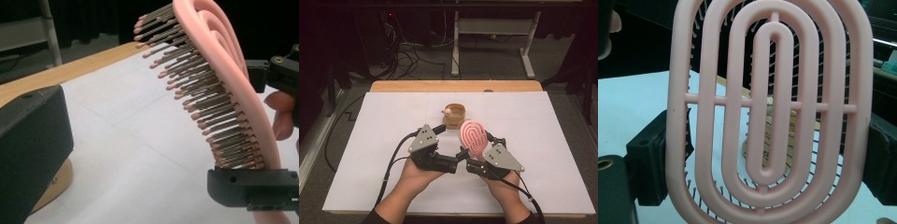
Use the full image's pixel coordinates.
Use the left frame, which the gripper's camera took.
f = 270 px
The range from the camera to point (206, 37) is 10cm.
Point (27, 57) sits 213cm from the camera.
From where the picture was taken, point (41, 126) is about 8cm away.
